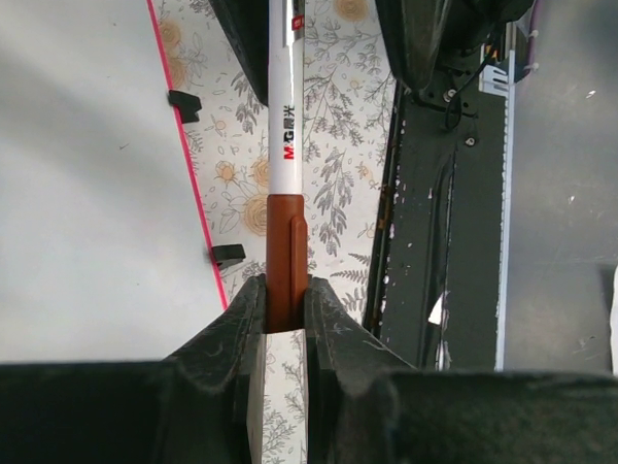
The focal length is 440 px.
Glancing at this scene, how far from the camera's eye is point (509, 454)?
0.030m

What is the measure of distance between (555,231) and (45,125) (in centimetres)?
48.2

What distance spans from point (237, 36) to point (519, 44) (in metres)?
0.503

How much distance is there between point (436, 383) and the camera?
1.31 inches

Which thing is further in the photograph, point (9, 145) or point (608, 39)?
point (608, 39)

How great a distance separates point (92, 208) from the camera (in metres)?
0.284

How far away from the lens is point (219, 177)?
413mm

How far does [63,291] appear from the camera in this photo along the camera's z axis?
24.9 centimetres

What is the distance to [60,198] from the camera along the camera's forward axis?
0.266 meters

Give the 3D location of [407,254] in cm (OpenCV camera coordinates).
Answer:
(9.6, 2.2, 43.6)

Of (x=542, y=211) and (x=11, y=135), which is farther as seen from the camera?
(x=542, y=211)

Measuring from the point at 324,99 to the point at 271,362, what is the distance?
0.868ft

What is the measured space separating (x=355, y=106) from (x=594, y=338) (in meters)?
0.344

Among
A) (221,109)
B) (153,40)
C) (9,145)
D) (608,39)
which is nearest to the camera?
(9,145)

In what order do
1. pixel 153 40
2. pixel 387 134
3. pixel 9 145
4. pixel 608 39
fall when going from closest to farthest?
pixel 9 145, pixel 153 40, pixel 387 134, pixel 608 39

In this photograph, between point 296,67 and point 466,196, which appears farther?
point 466,196

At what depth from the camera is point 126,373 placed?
0.108 feet

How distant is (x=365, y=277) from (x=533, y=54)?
347mm

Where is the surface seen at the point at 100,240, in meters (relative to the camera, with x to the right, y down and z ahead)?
(-0.135, 0.006, 0.281)

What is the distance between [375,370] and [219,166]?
0.366 metres

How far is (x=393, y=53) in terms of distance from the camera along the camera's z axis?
11.2cm

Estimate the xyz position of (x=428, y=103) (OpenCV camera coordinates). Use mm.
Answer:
(127, -136, 473)

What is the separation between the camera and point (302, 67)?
12.5cm
